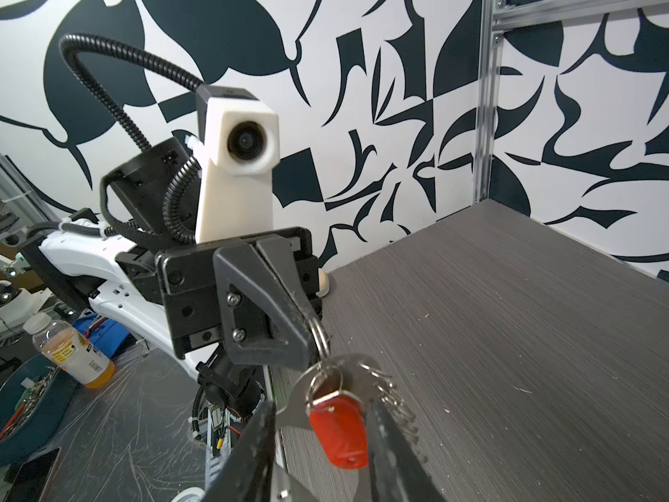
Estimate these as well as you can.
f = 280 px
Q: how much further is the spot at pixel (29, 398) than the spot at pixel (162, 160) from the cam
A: by 0.370 m
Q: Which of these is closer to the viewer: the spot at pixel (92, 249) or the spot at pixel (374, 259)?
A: The spot at pixel (92, 249) is nearer the lens.
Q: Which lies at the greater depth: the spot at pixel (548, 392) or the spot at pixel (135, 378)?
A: The farther one is the spot at pixel (135, 378).
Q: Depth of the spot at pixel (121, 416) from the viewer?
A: Looks like 0.554 m.
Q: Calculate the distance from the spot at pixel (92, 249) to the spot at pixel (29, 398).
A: It's about 0.518 m.
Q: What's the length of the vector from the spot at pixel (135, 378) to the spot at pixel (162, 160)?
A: I get 0.633 m.
